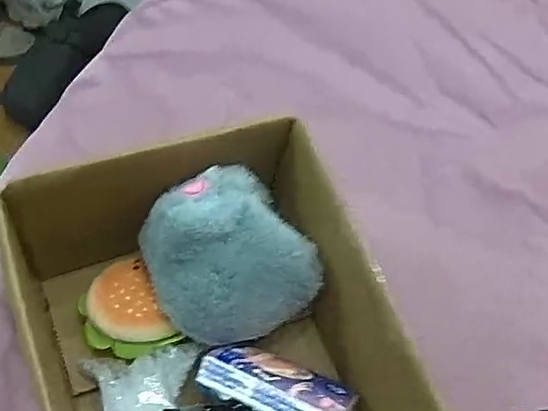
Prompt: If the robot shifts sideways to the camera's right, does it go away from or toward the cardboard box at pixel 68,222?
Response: away from

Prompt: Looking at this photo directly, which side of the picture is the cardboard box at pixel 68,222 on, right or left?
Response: left

